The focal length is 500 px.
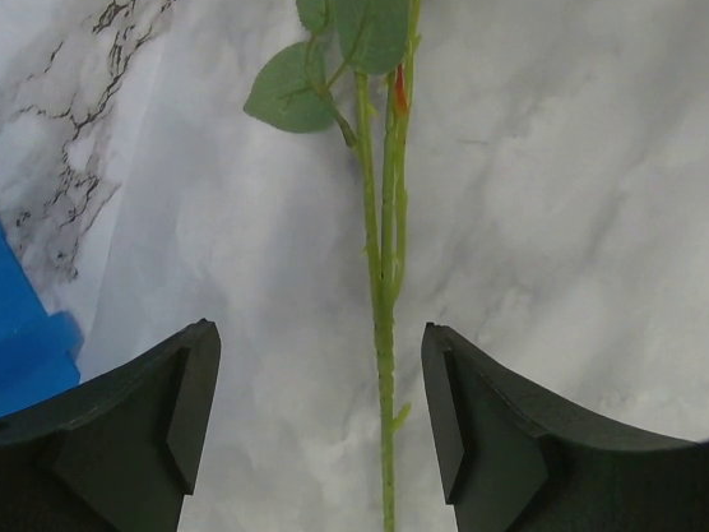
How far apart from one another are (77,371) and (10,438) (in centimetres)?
17.2

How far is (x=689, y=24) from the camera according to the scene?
0.172 meters

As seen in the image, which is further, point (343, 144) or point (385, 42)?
point (343, 144)

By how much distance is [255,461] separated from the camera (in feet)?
0.727

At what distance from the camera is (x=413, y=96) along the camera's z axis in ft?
0.598

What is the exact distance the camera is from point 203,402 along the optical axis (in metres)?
0.131

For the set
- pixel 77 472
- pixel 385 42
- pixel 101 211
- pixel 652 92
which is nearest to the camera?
pixel 77 472

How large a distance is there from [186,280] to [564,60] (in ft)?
0.539

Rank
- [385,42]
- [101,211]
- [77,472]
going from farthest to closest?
[101,211], [385,42], [77,472]

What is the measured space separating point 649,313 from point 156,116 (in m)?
0.206

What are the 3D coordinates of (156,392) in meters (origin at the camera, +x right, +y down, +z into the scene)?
(-0.040, 0.025, 0.099)

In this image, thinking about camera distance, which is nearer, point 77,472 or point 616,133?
point 77,472

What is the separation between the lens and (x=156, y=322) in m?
0.208

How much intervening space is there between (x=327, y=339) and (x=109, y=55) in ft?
0.453

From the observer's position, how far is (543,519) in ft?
0.211

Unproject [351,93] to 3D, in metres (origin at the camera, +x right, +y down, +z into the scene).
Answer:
(-0.001, -0.062, 0.182)

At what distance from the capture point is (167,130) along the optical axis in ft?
0.624

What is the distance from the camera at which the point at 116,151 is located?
0.634ft

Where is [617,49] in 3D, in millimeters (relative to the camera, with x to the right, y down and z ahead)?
(91, -75, 175)

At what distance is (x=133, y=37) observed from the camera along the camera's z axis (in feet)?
0.602

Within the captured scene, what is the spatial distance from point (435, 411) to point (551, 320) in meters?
0.085

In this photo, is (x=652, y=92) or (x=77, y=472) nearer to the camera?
(x=77, y=472)

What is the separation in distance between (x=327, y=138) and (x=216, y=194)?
0.049 meters
